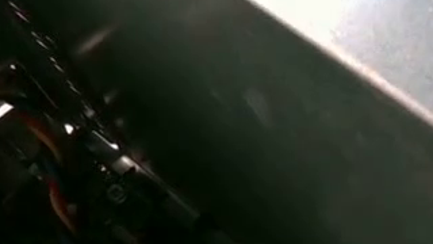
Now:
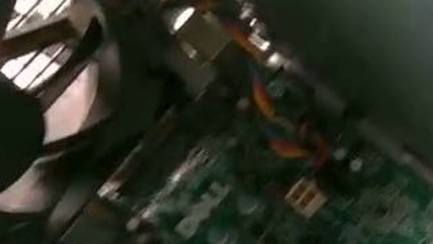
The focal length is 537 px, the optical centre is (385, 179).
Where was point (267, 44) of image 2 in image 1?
[114, 146]
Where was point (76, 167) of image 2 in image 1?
out of view
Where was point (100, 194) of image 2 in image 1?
out of view
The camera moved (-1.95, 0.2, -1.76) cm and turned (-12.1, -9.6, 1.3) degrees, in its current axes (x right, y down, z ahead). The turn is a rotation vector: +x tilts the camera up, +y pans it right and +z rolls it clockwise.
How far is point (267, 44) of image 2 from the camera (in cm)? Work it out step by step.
Match in image 1: (114, 146)
Lens distortion: small
With the camera's turn undone = (114, 146) rotated by (12.1, 9.6, -1.3) degrees = (210, 40)
Shift in x = 210 − 267 = -57 px
Pixels from centre = 210 − 385 = -175 px
Depth = (focal length × move right − pixels from centre × move ahead) ÷ shift = (537 × (-1.95) − (-175) × (-1.76)) ÷ (-57) = (-1047.15 − 308) ÷ (-57) = -1355.15 ÷ (-57) = 23.8 cm
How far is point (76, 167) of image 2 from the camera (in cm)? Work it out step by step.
Match in image 1: out of view, so can't triangulate
Depth by eye ≈ 16.7 cm
